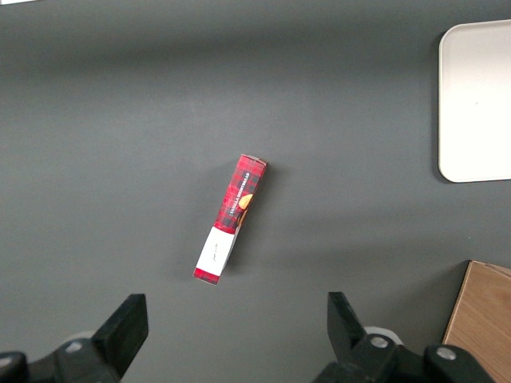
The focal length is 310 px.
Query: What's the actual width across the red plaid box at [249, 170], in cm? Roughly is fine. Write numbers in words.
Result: four centimetres
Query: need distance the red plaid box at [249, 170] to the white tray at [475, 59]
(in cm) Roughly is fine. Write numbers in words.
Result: forty-three centimetres
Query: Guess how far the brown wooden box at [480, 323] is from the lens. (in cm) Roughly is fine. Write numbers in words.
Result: fifty-one centimetres
